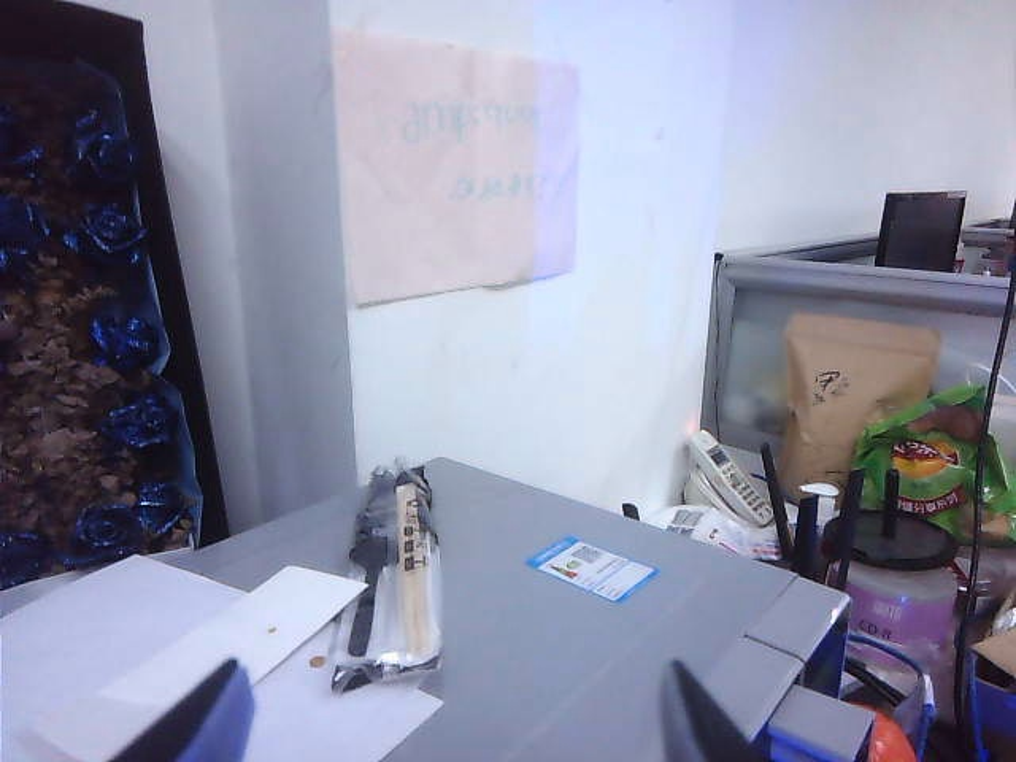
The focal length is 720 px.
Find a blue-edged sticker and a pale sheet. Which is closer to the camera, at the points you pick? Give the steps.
Blue-edged sticker: at (591, 569), depth ≈ 41.3 cm
Pale sheet: at (451, 177), depth ≈ 64.7 cm
Compare the depths: 41.3 < 64.7
Answer: blue-edged sticker
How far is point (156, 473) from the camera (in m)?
0.552
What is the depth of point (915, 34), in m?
1.773
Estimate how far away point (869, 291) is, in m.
1.034
